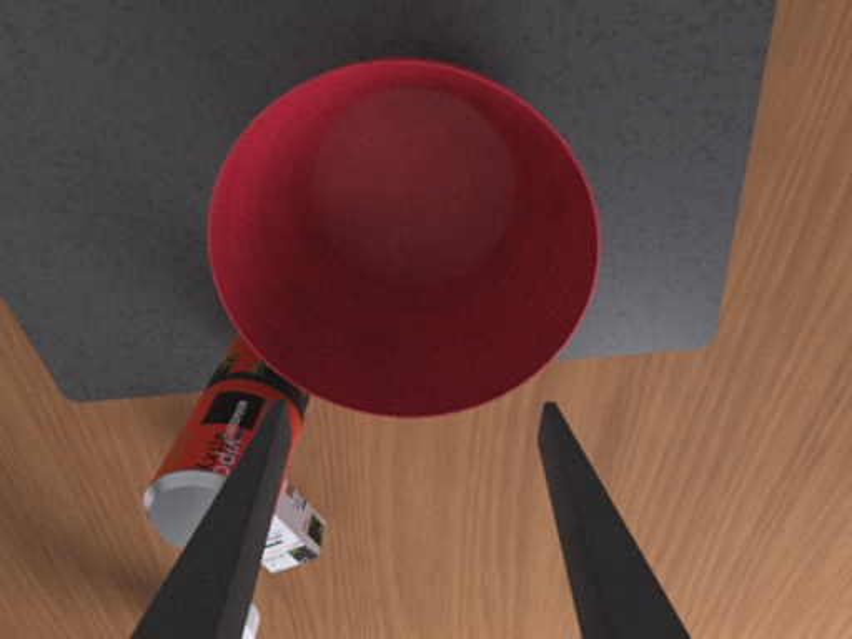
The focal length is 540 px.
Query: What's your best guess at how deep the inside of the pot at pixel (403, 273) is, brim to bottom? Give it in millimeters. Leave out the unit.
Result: 88
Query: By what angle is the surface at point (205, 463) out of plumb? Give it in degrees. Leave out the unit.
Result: 1
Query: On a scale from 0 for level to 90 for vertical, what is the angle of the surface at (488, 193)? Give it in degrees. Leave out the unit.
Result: 0
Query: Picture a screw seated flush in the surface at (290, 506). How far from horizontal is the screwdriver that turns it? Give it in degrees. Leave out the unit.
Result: 0
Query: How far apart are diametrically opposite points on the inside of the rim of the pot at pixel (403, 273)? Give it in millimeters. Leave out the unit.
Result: 148
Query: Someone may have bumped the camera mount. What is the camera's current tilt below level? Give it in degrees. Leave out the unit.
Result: 58
